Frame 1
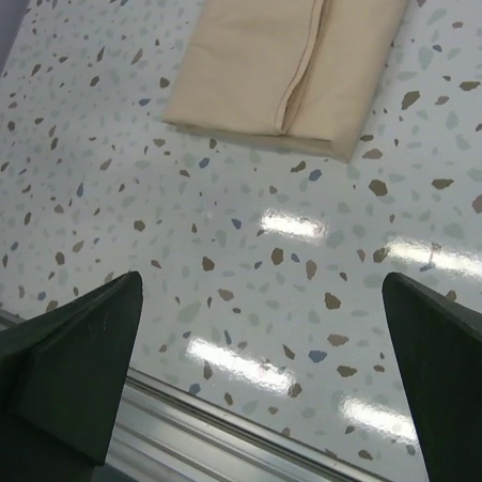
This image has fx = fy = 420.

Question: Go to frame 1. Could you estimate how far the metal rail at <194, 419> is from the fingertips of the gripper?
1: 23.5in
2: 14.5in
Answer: 2

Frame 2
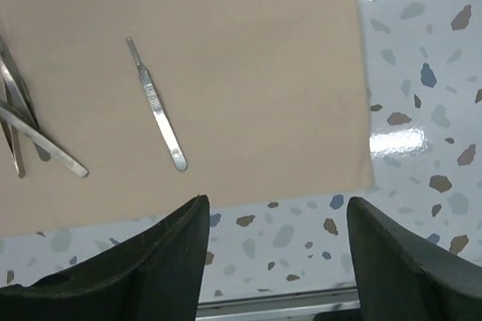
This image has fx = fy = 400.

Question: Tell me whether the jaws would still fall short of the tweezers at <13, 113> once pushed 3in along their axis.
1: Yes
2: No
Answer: 1

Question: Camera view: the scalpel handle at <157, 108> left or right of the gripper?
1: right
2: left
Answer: 2

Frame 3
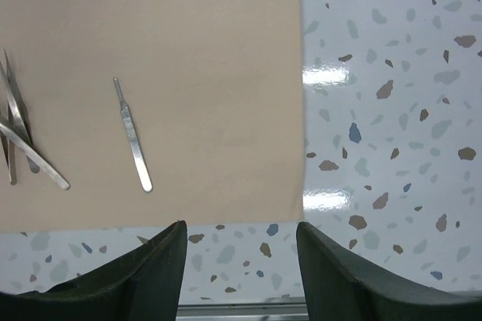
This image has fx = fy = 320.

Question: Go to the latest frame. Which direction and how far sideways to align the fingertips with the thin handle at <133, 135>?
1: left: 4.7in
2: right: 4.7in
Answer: 1

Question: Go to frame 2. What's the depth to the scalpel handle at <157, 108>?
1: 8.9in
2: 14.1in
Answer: 2

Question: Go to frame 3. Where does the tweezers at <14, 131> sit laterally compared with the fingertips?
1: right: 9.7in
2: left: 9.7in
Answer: 2

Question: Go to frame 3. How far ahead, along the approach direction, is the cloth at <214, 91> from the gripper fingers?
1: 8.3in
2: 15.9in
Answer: 1

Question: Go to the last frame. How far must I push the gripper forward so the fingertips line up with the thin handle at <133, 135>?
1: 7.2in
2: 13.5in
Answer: 1

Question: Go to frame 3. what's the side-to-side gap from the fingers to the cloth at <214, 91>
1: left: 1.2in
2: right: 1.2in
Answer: 1

